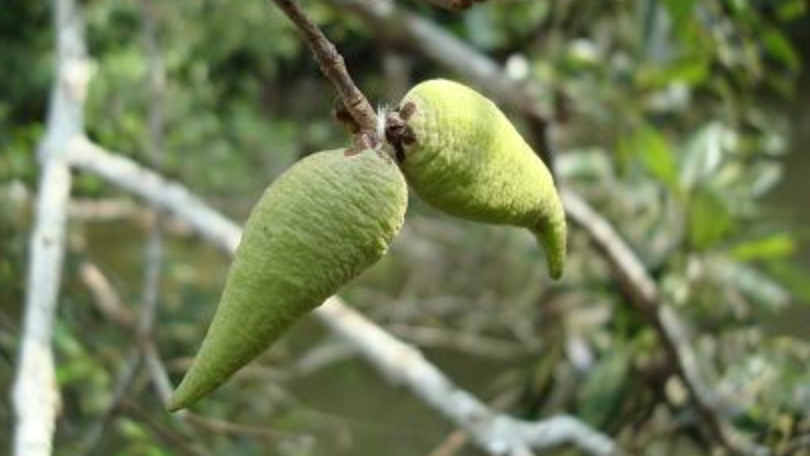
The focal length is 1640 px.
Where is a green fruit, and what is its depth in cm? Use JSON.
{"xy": [299, 257], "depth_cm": 29.8}
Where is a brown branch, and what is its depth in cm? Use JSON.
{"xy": [321, 51], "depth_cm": 30.7}
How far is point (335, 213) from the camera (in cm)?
30.4
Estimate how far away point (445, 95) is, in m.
0.32
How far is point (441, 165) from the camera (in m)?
0.32
